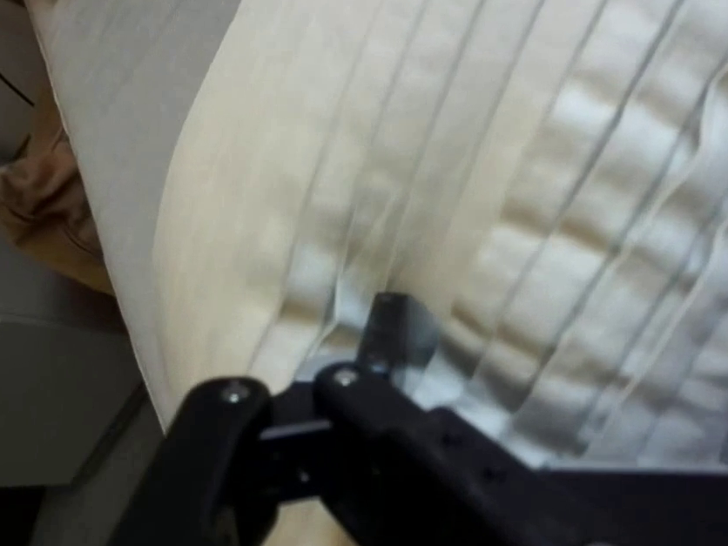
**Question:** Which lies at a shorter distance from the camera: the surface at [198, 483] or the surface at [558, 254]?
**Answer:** the surface at [198, 483]

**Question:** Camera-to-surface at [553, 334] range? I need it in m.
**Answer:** 0.123 meters

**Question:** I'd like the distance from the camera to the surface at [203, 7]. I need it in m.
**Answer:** 0.499 meters

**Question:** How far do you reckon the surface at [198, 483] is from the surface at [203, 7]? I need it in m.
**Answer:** 0.480 meters

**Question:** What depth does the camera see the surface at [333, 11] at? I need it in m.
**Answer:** 0.167 meters

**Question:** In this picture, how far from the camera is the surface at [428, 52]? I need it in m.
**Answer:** 0.143 meters

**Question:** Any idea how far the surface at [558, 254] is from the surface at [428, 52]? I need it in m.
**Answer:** 0.056 meters

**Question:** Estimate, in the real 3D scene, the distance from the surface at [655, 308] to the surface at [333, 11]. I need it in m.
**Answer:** 0.110 meters

